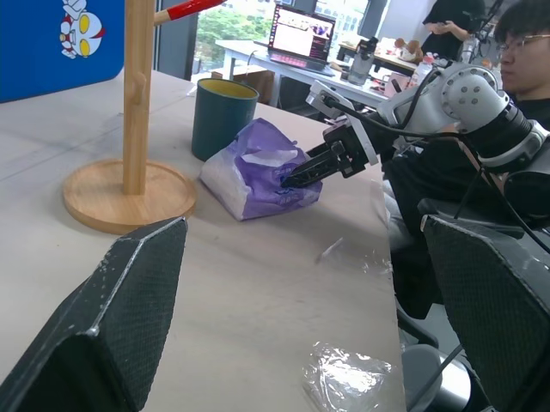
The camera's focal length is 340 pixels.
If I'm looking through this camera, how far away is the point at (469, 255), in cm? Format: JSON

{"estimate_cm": 7.8}

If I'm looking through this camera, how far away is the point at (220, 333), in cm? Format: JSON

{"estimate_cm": 21.9}

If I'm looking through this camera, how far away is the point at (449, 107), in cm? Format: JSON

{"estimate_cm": 33.6}

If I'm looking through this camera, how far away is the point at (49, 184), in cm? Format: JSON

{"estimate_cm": 31.0}

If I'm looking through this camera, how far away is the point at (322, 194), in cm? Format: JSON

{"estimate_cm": 43.1}

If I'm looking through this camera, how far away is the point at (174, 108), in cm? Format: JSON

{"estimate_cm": 54.1}

